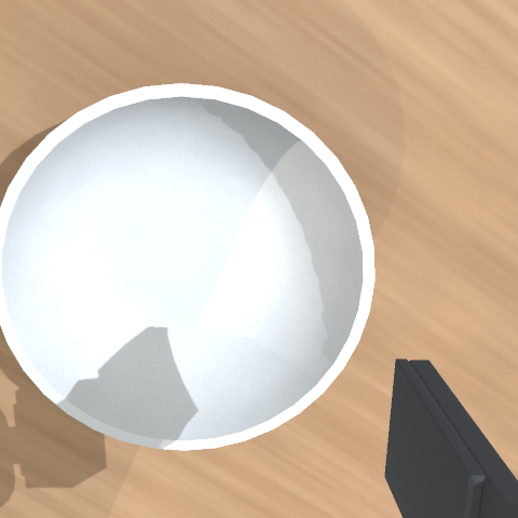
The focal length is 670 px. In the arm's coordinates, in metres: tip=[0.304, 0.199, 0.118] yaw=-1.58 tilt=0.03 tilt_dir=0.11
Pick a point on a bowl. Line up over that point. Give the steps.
Bowl: at (182, 267)
Spot straight below the gripper: (166, 279)
Error right in the image ≈ 0.005 m
Error up in the image ≈ 0.003 m
Image right, in the arm's axes = (cos(yaw), sin(yaw)) = (cos(-1.58), sin(-1.58)) = (-0.009, -1.000)
Image up, in the arm's axes = (-sin(yaw), cos(yaw)) = (1.000, -0.009)
Move = error right × image right + error up × image up = 0.005 × (-0.009, -1.000) + 0.003 × (1.000, -0.009) = (0.003, -0.005) m
Target = tip + move = (0.304, 0.199) + (0.003, -0.005) = (0.307, 0.194) m
Distance to move = √(0.003² + (-0.005)²) = 0.006 m
Lined up to begin with (within 0.02 m)? 0.006 < 0.02, so yes
